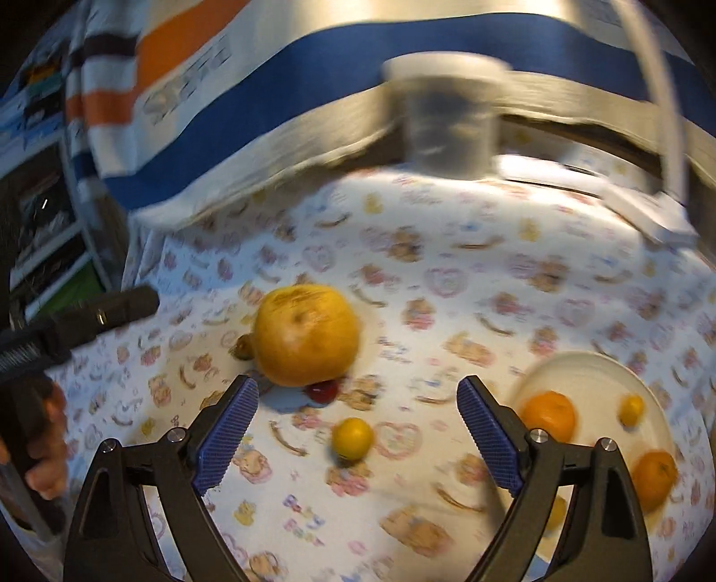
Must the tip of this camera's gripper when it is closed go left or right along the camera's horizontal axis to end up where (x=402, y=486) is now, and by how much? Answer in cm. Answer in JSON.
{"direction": "right", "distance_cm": 2.8}

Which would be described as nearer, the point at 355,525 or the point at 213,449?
the point at 213,449

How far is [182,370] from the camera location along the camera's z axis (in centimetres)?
24.0

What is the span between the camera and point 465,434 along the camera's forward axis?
0.581 ft

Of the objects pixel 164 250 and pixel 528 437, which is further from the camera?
pixel 164 250

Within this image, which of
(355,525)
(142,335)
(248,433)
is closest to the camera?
(355,525)

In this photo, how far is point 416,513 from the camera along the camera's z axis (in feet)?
0.44

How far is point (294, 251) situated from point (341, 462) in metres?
0.22

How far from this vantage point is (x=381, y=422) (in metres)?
0.19

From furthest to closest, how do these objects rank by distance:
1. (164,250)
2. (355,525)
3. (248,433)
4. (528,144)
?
(164,250), (528,144), (248,433), (355,525)

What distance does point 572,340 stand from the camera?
0.679 feet

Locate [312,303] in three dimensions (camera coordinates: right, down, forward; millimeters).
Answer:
(-31, 1, 186)

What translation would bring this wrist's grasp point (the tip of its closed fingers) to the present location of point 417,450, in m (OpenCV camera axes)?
(0.041, 0.069, 0.043)

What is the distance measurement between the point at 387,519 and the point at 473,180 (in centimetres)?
25.9

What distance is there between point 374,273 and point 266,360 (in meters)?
0.14

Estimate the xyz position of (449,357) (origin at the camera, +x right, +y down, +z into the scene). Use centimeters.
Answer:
(8.4, 5.0, 23.9)

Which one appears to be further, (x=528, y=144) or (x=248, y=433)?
(x=528, y=144)

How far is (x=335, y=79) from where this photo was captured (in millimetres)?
155

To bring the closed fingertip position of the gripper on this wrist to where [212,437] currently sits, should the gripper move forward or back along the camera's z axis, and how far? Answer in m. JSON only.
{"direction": "back", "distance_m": 0.060}

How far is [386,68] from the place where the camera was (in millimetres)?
168

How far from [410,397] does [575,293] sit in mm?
172

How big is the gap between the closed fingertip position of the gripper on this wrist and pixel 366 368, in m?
0.11

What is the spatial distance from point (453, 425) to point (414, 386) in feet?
0.16

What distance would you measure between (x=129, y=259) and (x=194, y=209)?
0.29 m

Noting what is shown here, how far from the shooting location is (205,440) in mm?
67

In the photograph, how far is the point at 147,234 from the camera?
36.8cm

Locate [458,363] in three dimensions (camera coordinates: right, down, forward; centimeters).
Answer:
(9.1, 5.5, 23.2)
